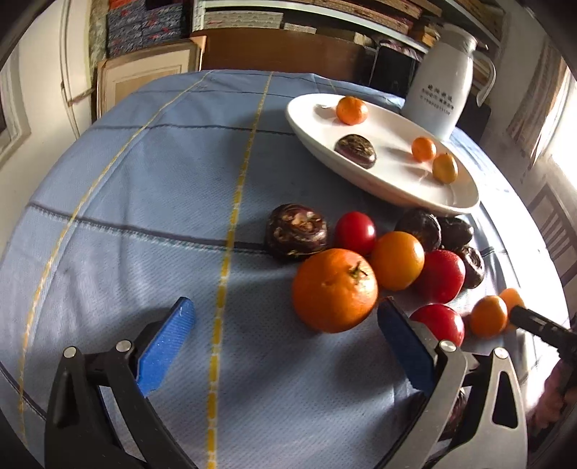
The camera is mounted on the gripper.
(1) Say the depth of the dark fruit at pixel [417, 222]. Roughly is fine.
Solution: 15 cm
(2) How wide is the big orange at pixel [335, 290] from the gripper's point of view? Roughly is fine.
Solution: 4 cm
(3) Give me the range from the camera to the big orange at pixel [335, 290]. Roughly is fine.
Solution: 10 cm
